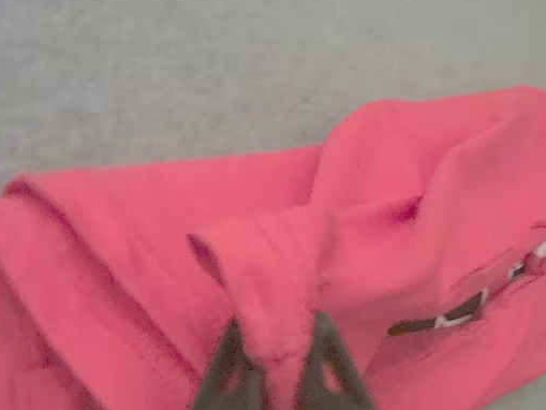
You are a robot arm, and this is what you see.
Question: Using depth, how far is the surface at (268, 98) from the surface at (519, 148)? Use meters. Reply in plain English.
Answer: The surface at (268, 98) and the surface at (519, 148) are 0.136 m apart.

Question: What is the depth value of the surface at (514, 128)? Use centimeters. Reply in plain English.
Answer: The camera is separated from the surface at (514, 128) by 26.9 cm.

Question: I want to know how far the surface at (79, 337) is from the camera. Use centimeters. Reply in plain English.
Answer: The surface at (79, 337) lies at roughly 13.5 cm from the camera.

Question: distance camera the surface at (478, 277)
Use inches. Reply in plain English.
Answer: The surface at (478, 277) is at a depth of 8.3 in.

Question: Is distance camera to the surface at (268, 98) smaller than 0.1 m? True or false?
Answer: False

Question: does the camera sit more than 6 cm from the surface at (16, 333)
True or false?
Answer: True

